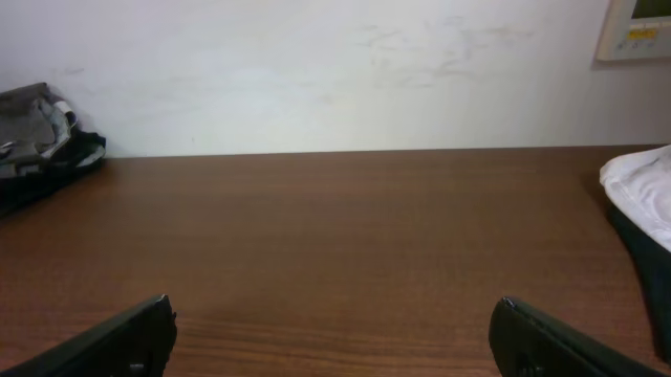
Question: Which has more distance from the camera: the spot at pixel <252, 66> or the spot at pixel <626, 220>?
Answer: spot at pixel <252, 66>

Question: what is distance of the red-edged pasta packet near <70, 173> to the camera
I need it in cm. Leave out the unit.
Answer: no red-edged pasta packet in this image

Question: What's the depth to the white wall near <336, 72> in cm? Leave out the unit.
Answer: 58.1

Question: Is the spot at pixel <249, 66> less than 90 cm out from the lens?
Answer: yes

